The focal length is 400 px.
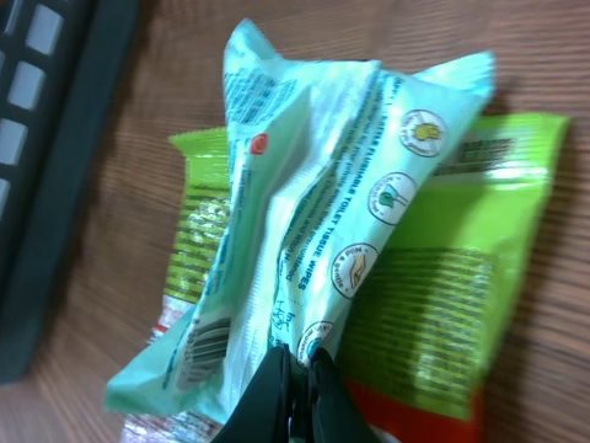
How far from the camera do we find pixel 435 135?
0.310 ft

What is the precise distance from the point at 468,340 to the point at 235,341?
0.06 meters

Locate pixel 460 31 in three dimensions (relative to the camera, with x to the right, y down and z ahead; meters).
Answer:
(0.053, -0.061, 0.126)

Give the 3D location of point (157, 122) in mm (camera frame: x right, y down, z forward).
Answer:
(-82, -59, 238)

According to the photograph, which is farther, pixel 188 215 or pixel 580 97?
pixel 188 215

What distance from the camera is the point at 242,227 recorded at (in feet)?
0.35

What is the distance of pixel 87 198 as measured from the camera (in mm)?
279

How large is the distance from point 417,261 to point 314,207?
0.096 ft

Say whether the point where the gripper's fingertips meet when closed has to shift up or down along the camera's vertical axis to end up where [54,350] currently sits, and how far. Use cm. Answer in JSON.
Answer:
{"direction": "down", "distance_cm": 5.1}

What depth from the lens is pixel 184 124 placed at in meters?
0.22

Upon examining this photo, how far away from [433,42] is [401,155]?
62mm

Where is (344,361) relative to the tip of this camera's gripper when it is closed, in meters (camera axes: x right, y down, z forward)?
(0.012, 0.003, 0.012)

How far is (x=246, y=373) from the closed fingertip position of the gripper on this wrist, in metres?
0.01

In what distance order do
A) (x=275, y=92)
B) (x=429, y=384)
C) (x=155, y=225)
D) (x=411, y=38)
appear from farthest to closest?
(x=155, y=225)
(x=411, y=38)
(x=275, y=92)
(x=429, y=384)

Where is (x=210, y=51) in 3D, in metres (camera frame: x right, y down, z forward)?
(-0.046, -0.093, 0.218)

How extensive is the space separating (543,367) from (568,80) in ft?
0.24

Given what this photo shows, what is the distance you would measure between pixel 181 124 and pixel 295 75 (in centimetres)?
12.6

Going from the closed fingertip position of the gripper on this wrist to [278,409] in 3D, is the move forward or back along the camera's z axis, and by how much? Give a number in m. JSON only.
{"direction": "back", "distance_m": 0.030}

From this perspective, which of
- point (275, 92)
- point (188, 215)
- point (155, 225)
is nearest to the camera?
point (275, 92)

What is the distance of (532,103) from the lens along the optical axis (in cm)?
10.8

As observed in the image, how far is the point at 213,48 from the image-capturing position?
21.6 centimetres

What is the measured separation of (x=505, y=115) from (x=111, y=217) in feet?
0.74

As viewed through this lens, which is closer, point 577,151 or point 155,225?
point 577,151

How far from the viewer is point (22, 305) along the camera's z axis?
273 millimetres

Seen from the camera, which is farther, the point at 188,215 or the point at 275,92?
the point at 188,215

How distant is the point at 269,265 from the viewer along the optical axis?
0.329 ft

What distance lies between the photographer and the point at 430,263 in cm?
9.7
